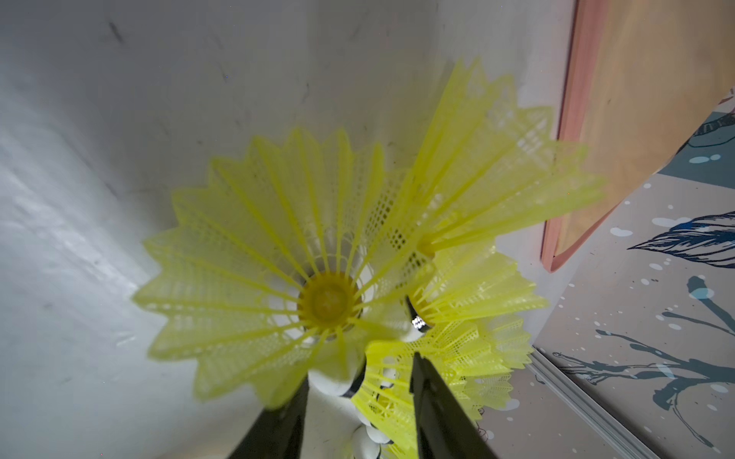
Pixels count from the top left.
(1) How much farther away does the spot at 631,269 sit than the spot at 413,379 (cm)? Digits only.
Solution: 35.2
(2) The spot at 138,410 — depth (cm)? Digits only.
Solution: 9.6
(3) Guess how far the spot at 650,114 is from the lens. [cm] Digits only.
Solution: 21.5
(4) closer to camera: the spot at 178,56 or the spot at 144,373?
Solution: spot at 178,56
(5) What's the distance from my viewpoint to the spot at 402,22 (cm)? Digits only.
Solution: 8.0
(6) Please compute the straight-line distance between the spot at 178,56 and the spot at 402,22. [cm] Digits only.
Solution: 6.2
